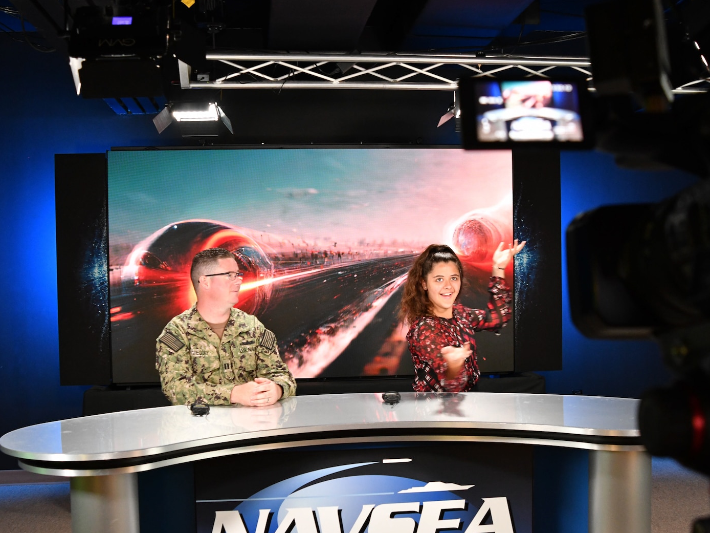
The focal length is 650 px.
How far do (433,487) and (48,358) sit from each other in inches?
149

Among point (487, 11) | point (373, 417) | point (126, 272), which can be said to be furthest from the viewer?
point (126, 272)

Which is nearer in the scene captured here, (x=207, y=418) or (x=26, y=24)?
(x=207, y=418)

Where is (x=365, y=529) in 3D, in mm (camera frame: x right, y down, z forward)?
(40, 1002, 2467)

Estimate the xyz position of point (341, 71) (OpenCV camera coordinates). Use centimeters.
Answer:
(-10, -144, 477)

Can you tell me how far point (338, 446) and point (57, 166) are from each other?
3.59 meters

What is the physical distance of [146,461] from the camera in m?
2.15

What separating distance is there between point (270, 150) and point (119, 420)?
2.96 m

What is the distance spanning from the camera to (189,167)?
5.07m

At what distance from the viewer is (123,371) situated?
16.3ft

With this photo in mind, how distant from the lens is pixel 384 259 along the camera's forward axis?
524 centimetres

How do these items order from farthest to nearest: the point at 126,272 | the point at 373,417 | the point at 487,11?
1. the point at 126,272
2. the point at 487,11
3. the point at 373,417

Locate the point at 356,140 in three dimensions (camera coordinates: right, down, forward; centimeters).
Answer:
(1, -105, 538)

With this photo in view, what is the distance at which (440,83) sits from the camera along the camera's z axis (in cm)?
490

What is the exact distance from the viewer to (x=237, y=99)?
528cm

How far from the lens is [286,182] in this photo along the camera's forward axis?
5.15 m

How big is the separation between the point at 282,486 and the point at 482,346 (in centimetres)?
300

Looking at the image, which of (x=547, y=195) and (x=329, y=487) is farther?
(x=547, y=195)

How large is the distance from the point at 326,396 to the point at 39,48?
3.75m

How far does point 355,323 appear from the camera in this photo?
5.19 m

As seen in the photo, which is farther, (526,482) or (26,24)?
(26,24)

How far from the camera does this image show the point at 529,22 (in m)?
4.65

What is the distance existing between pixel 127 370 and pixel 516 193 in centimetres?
338
